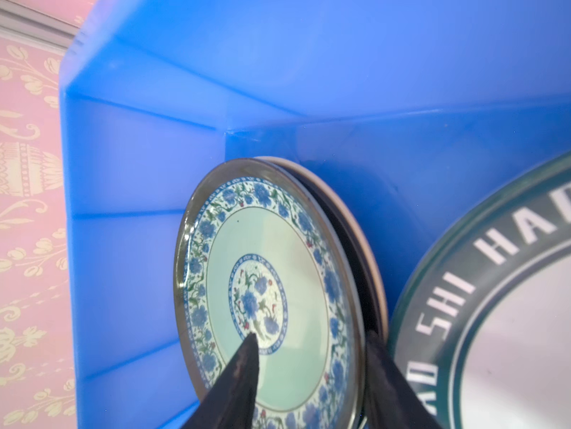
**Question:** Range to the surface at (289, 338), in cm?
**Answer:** I'd say 13.3 centimetres.

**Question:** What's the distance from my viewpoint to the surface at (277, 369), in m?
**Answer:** That's 0.140 metres.

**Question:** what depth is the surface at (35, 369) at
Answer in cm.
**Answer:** It's roughly 49.2 centimetres from the lens.

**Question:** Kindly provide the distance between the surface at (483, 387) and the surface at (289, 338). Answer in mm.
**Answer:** About 86 millimetres.

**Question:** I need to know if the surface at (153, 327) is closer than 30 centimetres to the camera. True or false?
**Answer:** true

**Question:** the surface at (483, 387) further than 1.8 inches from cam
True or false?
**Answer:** true

